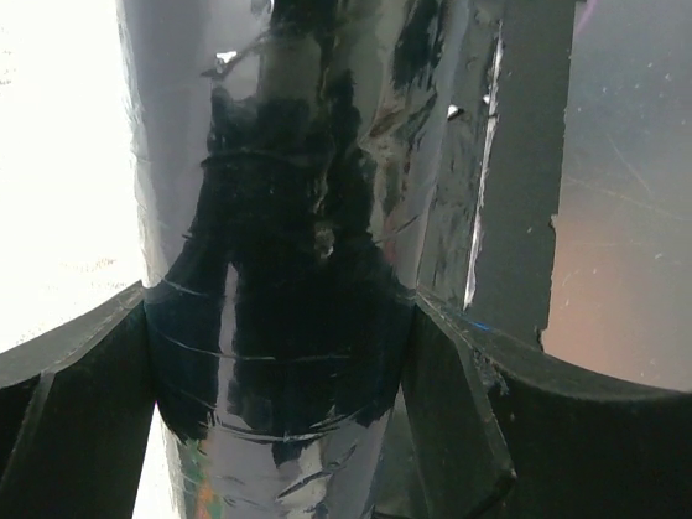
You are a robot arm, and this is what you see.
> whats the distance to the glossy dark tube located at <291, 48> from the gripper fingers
~9.1 cm
